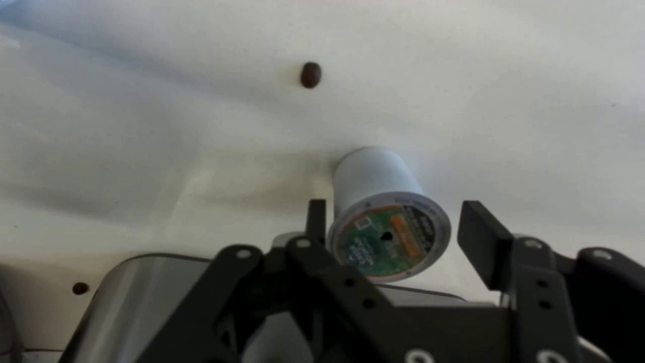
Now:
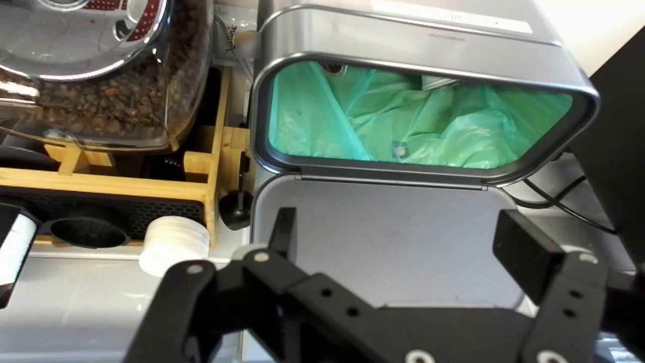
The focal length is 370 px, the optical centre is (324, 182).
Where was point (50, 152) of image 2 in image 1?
out of view
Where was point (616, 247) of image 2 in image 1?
out of view
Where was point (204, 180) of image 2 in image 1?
out of view
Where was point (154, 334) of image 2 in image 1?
on the gripper
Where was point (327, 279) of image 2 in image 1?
on the gripper
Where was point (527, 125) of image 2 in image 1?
out of view
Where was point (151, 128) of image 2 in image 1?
out of view
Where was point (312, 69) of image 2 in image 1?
out of view
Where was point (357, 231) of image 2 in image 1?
out of view
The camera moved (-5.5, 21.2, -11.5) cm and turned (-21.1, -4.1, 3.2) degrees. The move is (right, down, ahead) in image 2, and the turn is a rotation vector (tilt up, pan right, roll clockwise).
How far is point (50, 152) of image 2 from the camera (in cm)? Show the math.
Same point in image 1: out of view, so can't triangulate
Depth ~ 34.2 cm
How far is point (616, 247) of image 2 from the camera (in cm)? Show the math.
Same point in image 1: out of view, so can't triangulate
Depth ~ 60.8 cm
